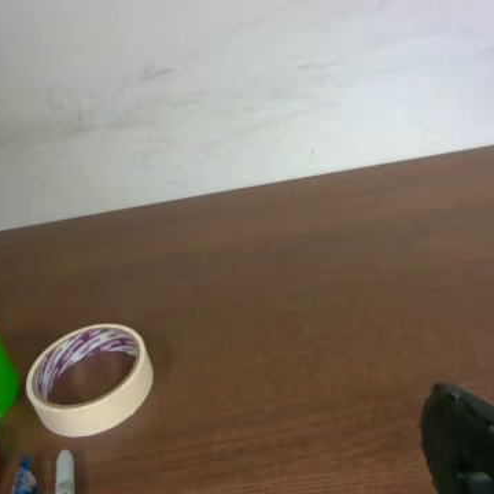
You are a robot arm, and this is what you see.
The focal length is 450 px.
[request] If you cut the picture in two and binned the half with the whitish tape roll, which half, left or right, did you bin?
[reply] left
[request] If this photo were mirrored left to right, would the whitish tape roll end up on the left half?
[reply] no
